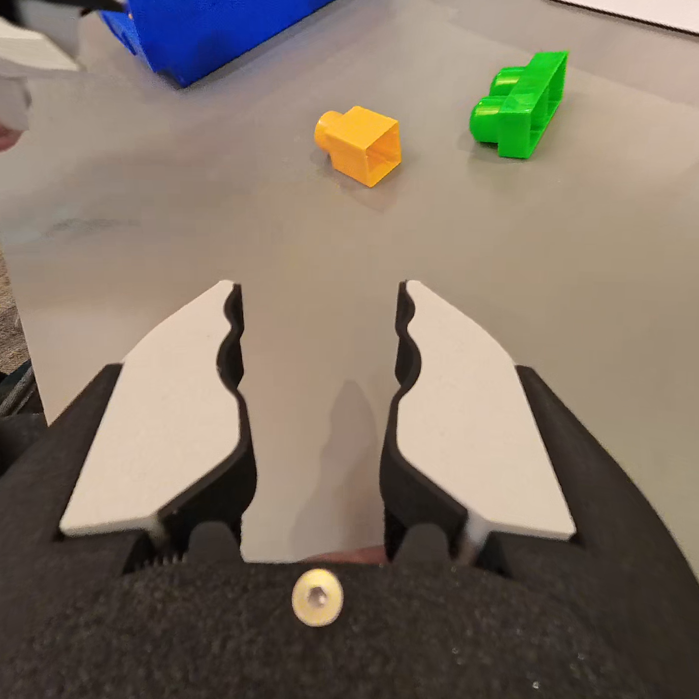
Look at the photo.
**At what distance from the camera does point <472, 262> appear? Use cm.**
22.9

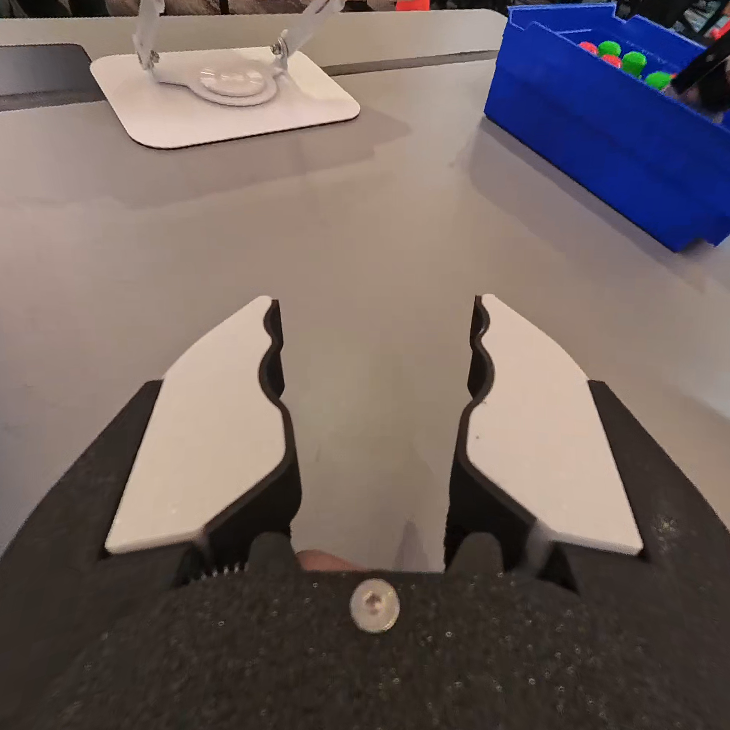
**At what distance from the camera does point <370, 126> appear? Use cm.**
39.5

